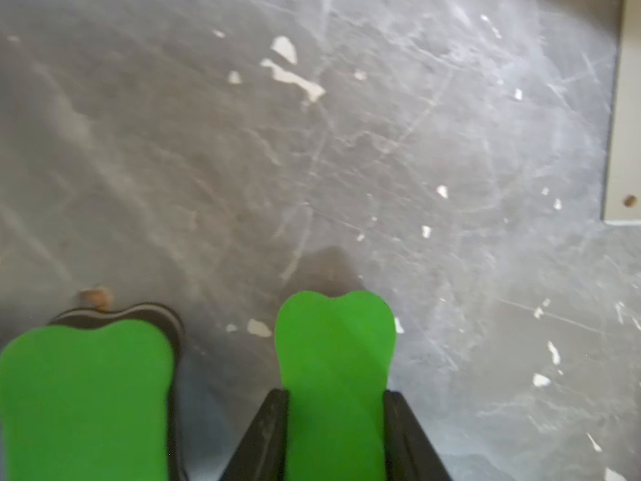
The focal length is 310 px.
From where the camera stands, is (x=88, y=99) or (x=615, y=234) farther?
(x=615, y=234)

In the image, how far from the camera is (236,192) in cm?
11.2

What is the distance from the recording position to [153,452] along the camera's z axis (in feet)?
0.289

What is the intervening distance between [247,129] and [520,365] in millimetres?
153

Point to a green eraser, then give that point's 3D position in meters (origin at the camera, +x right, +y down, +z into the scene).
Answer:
(335, 344), at (0.005, 0.029, 0.095)

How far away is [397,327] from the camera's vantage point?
128 millimetres

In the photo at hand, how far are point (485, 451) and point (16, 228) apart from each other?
0.192 meters

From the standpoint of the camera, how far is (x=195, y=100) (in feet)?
0.355

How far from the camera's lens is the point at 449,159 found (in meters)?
0.134

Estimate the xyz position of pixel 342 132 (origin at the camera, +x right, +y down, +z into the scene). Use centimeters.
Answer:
(0.9, -4.0, 12.1)

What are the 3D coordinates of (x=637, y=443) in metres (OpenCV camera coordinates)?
(0.168, 0.101, 0.163)

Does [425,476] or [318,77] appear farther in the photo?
[318,77]

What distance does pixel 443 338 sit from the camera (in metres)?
0.133

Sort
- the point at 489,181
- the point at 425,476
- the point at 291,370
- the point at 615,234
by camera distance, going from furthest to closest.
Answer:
the point at 615,234, the point at 489,181, the point at 291,370, the point at 425,476

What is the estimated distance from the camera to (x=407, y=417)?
0.265 ft

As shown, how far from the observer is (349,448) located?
0.272 feet

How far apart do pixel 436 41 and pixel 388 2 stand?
1.00 inches

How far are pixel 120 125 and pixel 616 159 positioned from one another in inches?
8.69
